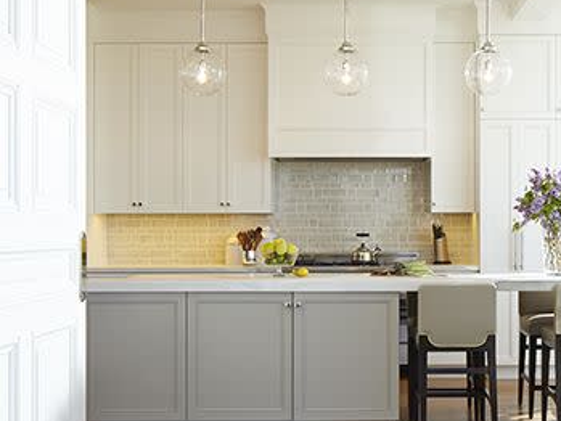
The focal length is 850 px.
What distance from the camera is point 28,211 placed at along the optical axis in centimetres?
272

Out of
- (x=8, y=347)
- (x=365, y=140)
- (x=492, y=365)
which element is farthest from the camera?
(x=365, y=140)

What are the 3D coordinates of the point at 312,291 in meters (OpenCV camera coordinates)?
(0.17, 0.43, 4.50)

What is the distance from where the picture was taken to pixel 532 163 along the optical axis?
6648mm

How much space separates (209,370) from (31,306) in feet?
6.30

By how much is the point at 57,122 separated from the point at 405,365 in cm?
438

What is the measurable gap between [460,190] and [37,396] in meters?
4.76

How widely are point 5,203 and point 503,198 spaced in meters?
4.87

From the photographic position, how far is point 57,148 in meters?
3.04

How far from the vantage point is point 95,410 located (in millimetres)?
4543

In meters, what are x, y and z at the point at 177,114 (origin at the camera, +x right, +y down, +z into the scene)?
(-0.84, -0.78, 7.10)

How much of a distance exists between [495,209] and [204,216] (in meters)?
2.45

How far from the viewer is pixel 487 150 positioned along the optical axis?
6.70 m

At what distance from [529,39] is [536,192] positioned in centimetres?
201

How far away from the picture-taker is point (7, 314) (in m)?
2.53

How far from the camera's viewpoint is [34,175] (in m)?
2.80

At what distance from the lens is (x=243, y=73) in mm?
7101

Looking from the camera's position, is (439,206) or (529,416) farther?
(439,206)

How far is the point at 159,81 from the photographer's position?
23.4 ft

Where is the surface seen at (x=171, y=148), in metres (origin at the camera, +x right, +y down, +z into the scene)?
(-0.89, -0.51, 7.10)

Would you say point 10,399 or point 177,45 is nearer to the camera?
point 10,399

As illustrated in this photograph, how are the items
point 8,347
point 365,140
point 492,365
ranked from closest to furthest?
point 8,347, point 492,365, point 365,140

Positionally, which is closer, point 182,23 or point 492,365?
point 492,365
